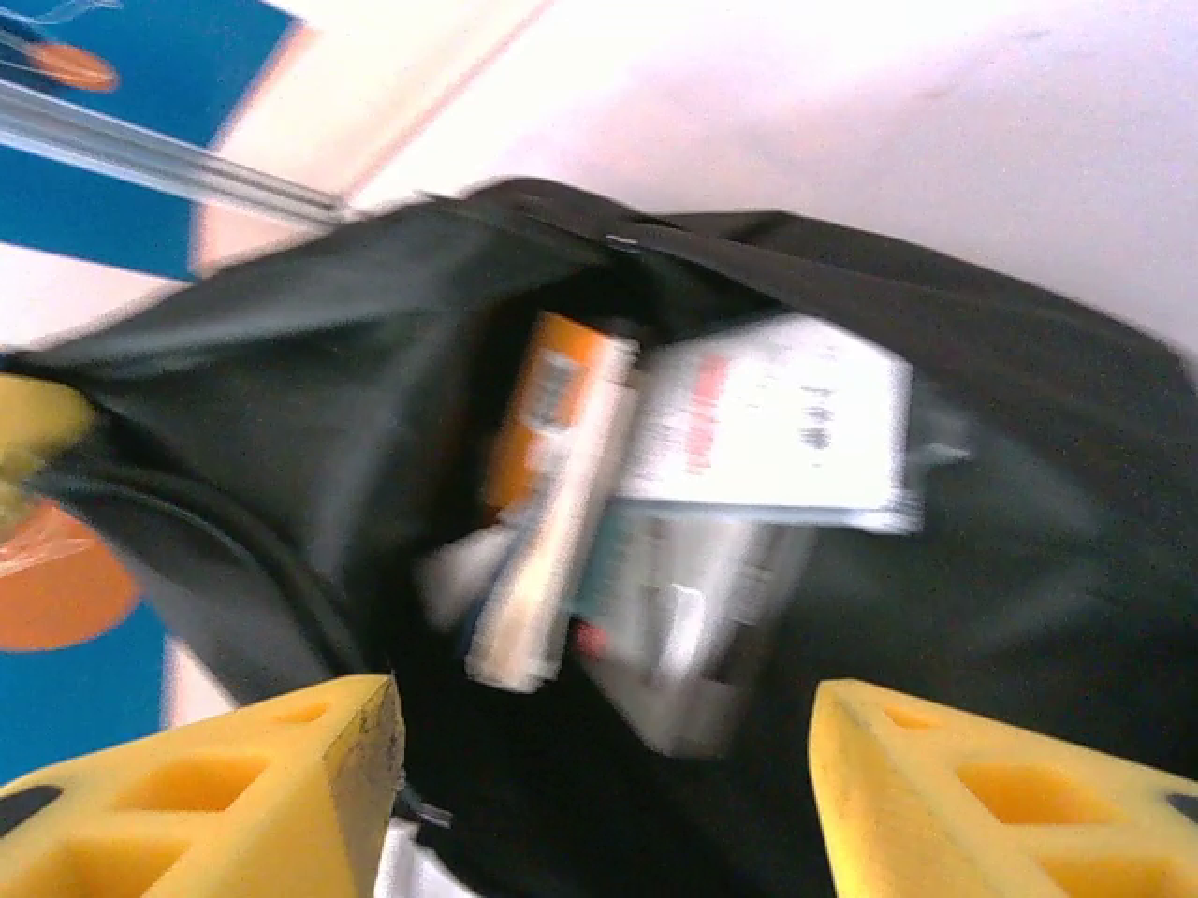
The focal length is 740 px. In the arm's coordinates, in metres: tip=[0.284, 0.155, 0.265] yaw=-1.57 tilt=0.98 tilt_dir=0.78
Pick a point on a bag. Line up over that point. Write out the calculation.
Bag: pixel (302, 410)
Where the gripper would land: (1110, 624)
Error right in the image: about -0.199 m
Error up in the image: about 0.076 m
Image right, in the arm's axes = (cos(yaw), sin(yaw)) = (cos(-1.57), sin(-1.57)) = (0.001, -1.000)
Image up, in the arm's axes = (-sin(yaw), cos(yaw)) = (1.000, 0.001)
Move = error right * image right + error up * image up = -0.199 * (0.001, -1.000) + 0.076 * (1.000, 0.001) = (0.076, 0.199) m
New position = tip + move = (0.284, 0.155) + (0.076, 0.199) = (0.360, 0.354) m
Distance to move = sqrt(0.076^2 + 0.199^2) = 0.213 m
Lined up before moving (within 0.02 m)? 0.213 >= 0.02, so no
